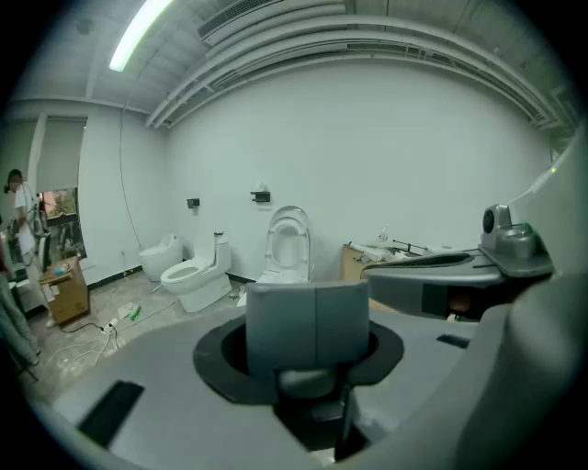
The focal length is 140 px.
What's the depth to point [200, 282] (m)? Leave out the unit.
1.117
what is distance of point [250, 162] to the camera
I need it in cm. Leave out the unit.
133.0
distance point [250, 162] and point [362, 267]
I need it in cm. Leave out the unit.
141.7
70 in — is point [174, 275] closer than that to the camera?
Yes.
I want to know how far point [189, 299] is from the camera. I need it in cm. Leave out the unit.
105.3
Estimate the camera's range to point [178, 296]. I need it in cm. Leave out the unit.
102.4
